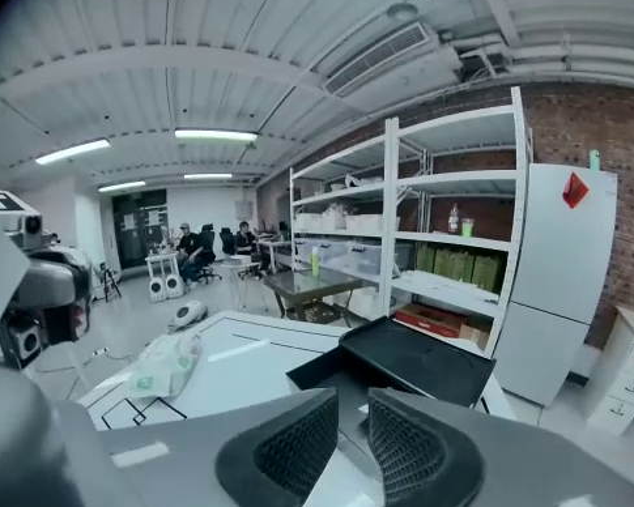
quick q: pixel (200,161) farther from cam than pixel (454,186)? Answer yes or no. yes
Point to any box. (413,356)
closest to cam between pixel (520,365) and pixel (258,145)? pixel (520,365)
